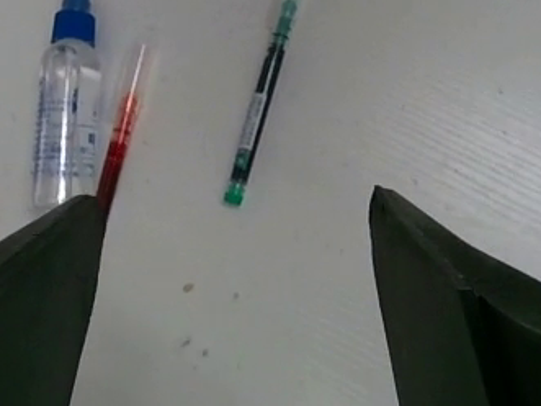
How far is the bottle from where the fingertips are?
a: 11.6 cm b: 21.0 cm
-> b
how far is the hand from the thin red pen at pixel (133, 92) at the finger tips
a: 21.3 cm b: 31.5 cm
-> a
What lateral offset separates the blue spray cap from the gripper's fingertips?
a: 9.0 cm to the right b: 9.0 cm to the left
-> b
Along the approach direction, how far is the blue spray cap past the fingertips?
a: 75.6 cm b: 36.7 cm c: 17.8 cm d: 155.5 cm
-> c
